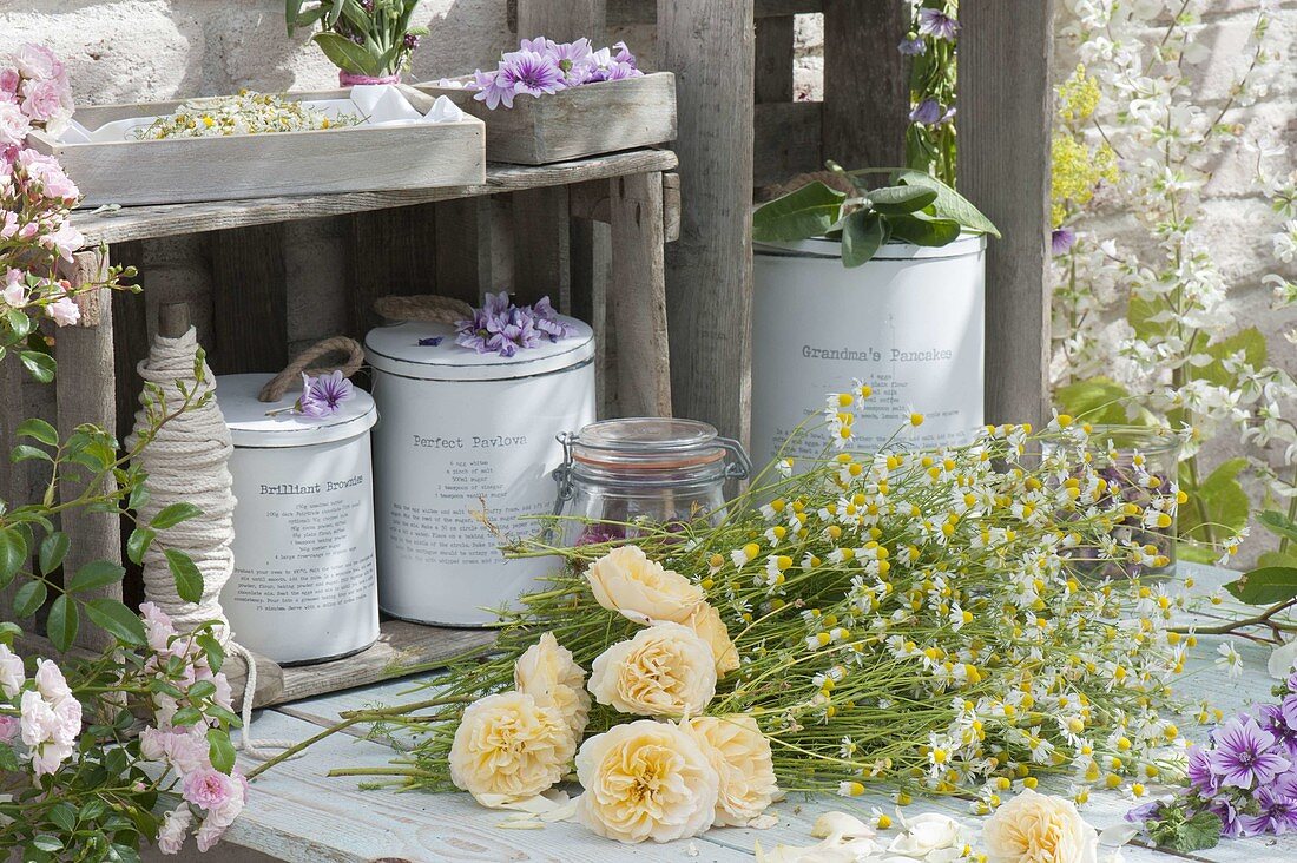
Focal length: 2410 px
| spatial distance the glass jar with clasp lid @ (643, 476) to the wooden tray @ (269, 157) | 0.32 m |
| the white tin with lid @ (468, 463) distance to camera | 1.63 m |
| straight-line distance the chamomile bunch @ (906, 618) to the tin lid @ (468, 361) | 0.36 m |
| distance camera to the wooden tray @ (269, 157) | 1.46 m |
